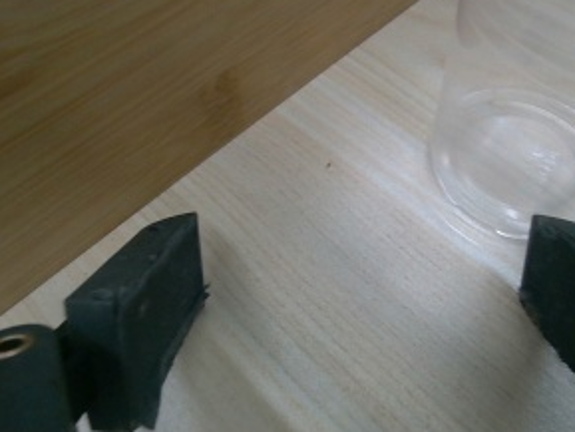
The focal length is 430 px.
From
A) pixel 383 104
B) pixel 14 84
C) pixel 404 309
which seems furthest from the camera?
pixel 383 104

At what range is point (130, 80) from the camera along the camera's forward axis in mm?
92

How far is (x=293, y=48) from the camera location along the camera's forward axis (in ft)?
0.402

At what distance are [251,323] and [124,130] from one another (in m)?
0.052

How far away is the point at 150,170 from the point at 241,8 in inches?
1.77

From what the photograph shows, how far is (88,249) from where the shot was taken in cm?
11.4

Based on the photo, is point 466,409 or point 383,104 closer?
point 466,409

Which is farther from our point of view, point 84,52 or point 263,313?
point 263,313

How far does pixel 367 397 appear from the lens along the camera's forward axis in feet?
0.301

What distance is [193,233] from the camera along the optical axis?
0.089 meters

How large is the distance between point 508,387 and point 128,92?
0.102 meters

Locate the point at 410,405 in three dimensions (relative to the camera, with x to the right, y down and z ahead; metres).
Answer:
(0.026, 0.040, 0.090)

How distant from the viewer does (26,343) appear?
0.060 metres

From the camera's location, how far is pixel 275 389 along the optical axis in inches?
3.72

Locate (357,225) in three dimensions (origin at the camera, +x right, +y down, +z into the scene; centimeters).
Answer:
(1.8, 0.3, 11.2)

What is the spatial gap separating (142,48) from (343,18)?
67mm

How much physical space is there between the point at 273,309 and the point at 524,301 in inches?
2.31

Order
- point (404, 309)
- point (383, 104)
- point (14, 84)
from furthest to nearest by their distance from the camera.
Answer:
1. point (383, 104)
2. point (404, 309)
3. point (14, 84)

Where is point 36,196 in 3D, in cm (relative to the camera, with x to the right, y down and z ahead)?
(-5.2, -0.4, 9.3)

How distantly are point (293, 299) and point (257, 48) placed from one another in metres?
0.064

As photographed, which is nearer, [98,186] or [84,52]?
[84,52]

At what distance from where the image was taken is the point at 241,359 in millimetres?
98

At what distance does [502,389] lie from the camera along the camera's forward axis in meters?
0.089
